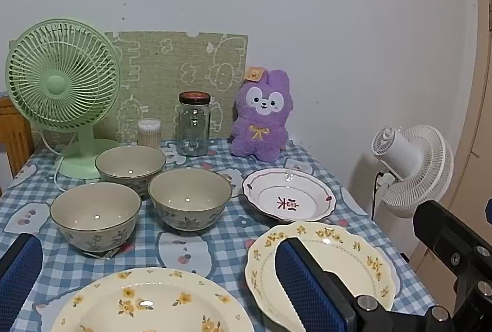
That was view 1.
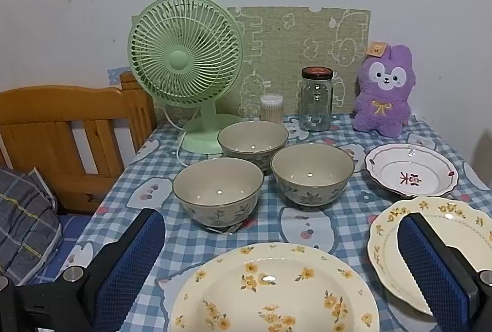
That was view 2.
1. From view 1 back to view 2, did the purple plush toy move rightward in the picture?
yes
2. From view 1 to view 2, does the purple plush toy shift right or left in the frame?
right
